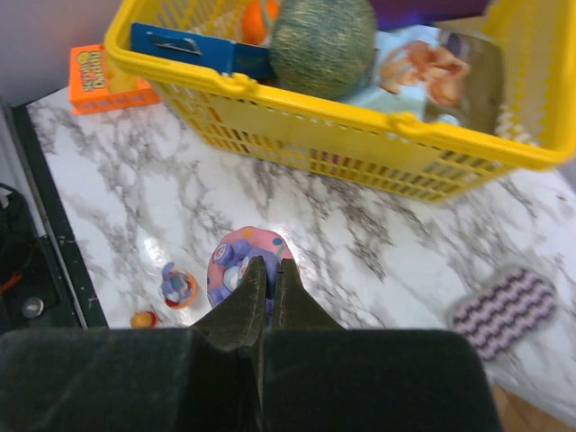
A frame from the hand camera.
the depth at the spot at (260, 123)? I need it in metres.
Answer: roughly 0.414 metres
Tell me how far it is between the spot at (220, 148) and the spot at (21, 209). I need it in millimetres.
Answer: roughly 329 millimetres
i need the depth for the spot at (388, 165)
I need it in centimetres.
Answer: roughly 42.8 centimetres
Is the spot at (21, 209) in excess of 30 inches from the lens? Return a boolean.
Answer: false
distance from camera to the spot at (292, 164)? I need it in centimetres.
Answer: roughly 53.4 centimetres
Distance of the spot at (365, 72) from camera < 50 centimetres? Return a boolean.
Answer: true
